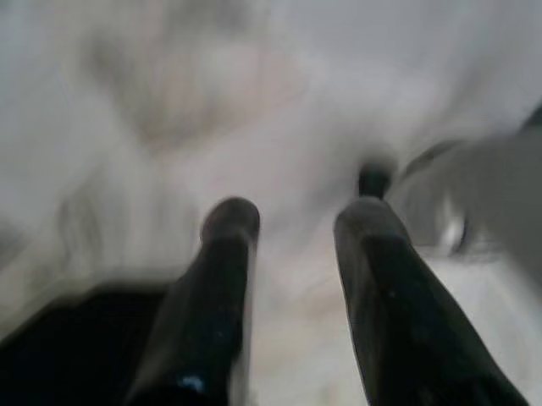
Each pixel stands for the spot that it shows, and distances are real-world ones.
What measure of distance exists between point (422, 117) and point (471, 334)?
515 millimetres

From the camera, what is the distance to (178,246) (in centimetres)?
63.7

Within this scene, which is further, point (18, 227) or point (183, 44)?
point (18, 227)

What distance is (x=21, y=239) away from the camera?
0.786m

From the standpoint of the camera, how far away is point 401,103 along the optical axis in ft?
1.728

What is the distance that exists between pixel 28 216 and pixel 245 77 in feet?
2.011

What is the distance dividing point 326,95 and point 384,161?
14.2 centimetres

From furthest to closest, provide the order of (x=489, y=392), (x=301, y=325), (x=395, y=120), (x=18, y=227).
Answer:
(x=18, y=227) > (x=301, y=325) > (x=395, y=120) > (x=489, y=392)

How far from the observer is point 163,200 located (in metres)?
0.618

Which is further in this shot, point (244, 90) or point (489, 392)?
point (244, 90)

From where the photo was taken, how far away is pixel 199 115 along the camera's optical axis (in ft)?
1.866

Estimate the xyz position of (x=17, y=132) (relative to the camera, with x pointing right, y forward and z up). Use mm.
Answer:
(-588, 776, 168)

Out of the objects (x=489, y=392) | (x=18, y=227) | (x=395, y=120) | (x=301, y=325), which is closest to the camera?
(x=489, y=392)

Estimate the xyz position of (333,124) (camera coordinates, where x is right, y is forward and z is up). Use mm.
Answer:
(102, 549, 130)

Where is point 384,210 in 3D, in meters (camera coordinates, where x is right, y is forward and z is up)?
(0.031, 0.093, -0.002)

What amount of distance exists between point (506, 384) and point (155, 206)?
0.619 meters

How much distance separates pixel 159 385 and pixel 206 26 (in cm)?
57.6

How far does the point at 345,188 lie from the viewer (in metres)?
0.562

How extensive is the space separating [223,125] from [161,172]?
0.477 ft

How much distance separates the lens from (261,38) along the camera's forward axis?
20.91 inches

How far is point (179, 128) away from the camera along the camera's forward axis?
57.9 cm

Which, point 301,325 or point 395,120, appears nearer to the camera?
point 395,120

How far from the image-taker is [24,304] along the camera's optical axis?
83.0 centimetres
